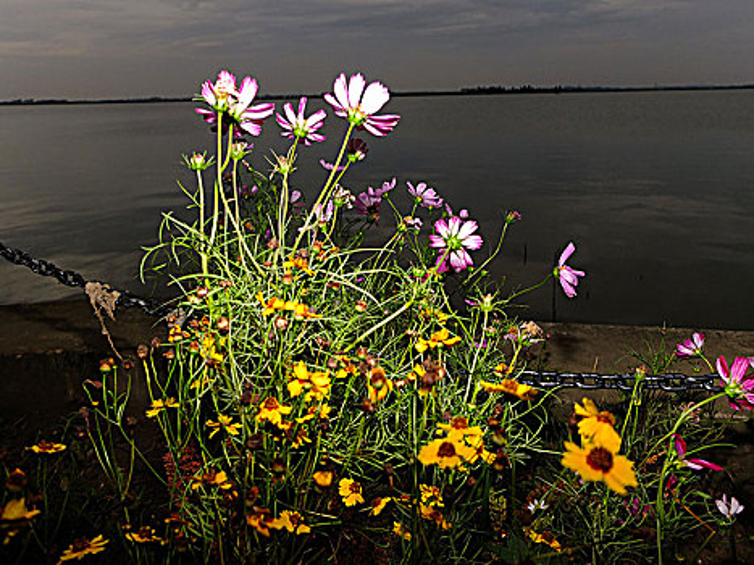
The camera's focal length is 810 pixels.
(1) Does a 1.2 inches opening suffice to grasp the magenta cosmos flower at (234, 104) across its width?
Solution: No
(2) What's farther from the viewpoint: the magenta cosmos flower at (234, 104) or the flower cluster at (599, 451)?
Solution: Comparing the magenta cosmos flower at (234, 104) with the flower cluster at (599, 451), the object at greater depth is the magenta cosmos flower.
